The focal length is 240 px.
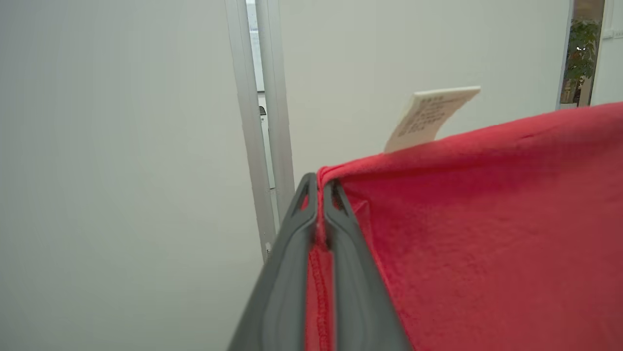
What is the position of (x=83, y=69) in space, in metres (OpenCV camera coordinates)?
(-0.289, -0.125, 0.285)

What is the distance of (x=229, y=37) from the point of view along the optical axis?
34.1 cm

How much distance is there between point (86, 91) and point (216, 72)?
0.540 feet

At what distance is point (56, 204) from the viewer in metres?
0.312

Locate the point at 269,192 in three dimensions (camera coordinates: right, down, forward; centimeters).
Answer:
(-7.6, 4.5, 43.1)

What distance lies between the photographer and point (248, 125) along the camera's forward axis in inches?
15.20

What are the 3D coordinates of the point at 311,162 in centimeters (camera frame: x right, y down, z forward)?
(0.0, -1.1, 44.7)

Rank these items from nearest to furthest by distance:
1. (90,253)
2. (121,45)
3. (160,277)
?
(121,45), (90,253), (160,277)

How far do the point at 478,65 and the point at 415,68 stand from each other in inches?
7.67

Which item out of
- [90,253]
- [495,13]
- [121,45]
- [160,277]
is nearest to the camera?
[121,45]

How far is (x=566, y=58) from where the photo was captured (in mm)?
656

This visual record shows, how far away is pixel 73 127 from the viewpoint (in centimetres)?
29.5

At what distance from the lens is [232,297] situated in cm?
45.4

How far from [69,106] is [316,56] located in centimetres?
35.6

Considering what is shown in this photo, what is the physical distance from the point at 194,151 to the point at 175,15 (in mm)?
187

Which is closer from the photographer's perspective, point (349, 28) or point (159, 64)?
point (159, 64)

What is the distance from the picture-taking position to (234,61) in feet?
1.157

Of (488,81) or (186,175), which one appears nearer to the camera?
(186,175)

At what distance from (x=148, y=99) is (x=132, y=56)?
5.6 centimetres

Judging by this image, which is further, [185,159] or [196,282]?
[196,282]

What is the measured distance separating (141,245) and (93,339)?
0.637 ft

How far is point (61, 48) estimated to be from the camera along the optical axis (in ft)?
0.889

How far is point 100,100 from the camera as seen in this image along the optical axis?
11.85 inches
